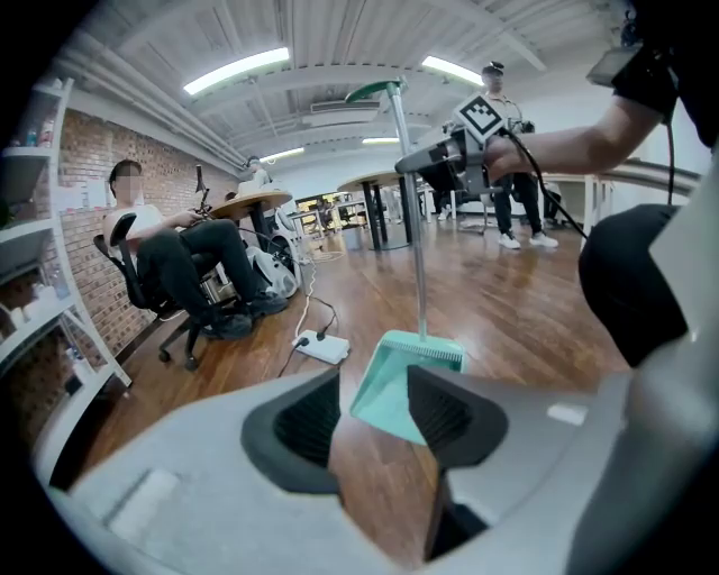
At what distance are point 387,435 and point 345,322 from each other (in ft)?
1.362

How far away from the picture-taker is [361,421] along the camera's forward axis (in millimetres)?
291

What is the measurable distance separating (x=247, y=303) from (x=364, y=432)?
886 millimetres

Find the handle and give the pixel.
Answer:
(413,224)

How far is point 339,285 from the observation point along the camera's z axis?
981 mm

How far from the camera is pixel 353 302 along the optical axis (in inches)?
29.95

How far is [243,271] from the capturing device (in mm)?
741

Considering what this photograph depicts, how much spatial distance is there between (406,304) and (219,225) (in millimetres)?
924

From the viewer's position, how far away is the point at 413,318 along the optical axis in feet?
1.865

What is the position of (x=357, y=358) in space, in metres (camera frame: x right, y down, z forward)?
(-0.028, 0.202, 0.456)

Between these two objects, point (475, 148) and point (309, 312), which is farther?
point (309, 312)

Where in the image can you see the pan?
[397,384]

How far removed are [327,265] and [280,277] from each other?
0.593 metres

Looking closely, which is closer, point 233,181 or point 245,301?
point 245,301

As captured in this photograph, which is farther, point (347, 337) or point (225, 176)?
point (225, 176)

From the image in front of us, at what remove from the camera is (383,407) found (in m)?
0.313

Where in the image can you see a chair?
(126, 272)

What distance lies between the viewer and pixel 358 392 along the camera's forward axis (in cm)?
34.7

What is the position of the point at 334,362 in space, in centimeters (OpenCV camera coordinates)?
(-9.5, 21.3, 45.4)

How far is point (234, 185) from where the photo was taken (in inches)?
128.88
